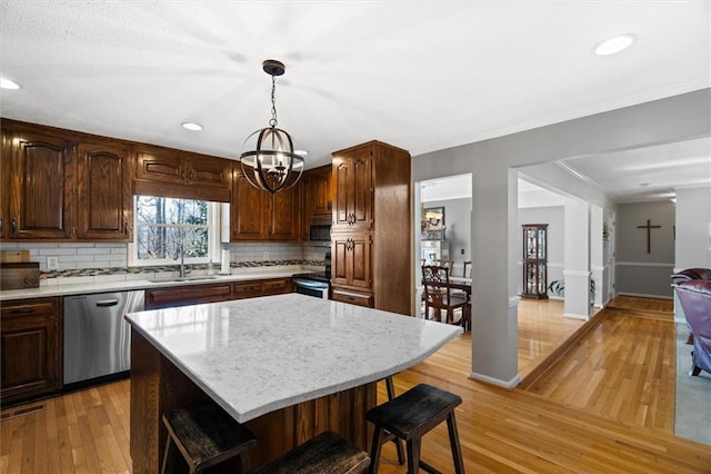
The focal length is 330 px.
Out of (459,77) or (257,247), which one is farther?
(257,247)

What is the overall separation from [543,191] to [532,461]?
700cm

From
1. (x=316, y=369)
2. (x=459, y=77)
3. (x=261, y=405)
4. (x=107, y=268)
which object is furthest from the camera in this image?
(x=107, y=268)

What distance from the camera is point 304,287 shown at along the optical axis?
438cm

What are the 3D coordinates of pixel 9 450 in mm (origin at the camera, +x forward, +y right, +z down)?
(2193, -2291, 1409)

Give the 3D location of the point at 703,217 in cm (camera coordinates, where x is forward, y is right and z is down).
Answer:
(594, 624, -35)

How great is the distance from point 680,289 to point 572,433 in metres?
2.32

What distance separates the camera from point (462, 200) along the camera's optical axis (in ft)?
28.5

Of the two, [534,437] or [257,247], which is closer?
[534,437]

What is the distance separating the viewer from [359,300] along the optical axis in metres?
3.62

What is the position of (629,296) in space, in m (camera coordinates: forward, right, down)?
(8.23, 6.80, 1.48)

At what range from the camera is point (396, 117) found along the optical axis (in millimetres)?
2875

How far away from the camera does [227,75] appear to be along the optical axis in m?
2.15

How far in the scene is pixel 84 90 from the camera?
2.39 m

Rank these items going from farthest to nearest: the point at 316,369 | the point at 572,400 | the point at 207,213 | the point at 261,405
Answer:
the point at 207,213 → the point at 572,400 → the point at 316,369 → the point at 261,405

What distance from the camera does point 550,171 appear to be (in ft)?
13.6

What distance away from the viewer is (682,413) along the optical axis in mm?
2785

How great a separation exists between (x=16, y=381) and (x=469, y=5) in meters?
4.22

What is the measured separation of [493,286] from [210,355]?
105 inches

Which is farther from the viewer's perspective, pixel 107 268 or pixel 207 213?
pixel 207 213

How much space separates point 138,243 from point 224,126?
1.88m

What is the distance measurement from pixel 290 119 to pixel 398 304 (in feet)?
7.33

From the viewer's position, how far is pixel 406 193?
393 centimetres
